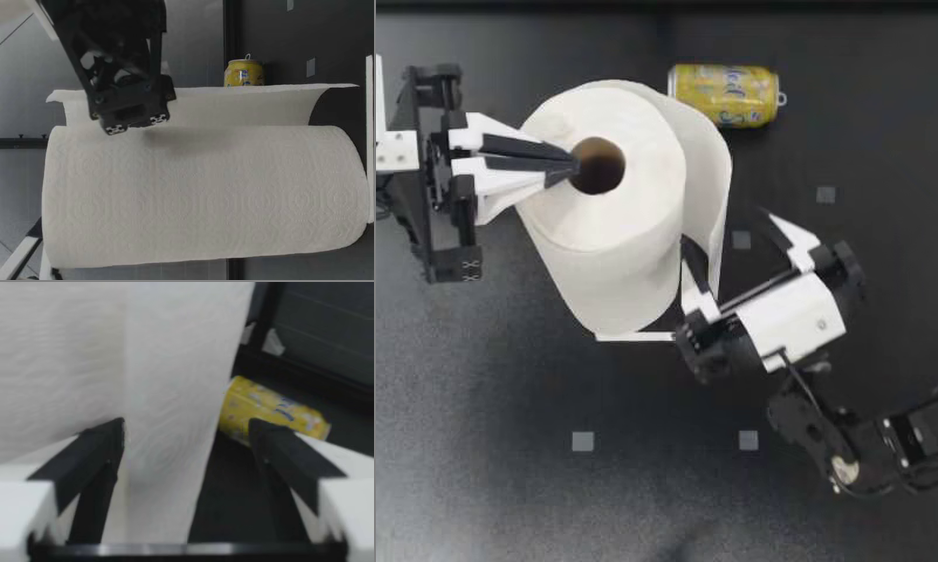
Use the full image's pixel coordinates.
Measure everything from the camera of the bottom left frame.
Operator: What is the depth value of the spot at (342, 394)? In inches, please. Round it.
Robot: 21 inches.
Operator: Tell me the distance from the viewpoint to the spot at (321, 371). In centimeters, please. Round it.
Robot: 54 centimeters.
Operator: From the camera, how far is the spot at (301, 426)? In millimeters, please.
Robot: 386 millimeters.
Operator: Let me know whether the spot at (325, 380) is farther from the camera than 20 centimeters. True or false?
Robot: True.
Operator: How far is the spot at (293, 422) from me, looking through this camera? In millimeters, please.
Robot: 389 millimeters.
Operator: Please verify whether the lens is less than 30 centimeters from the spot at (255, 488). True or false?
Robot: False.
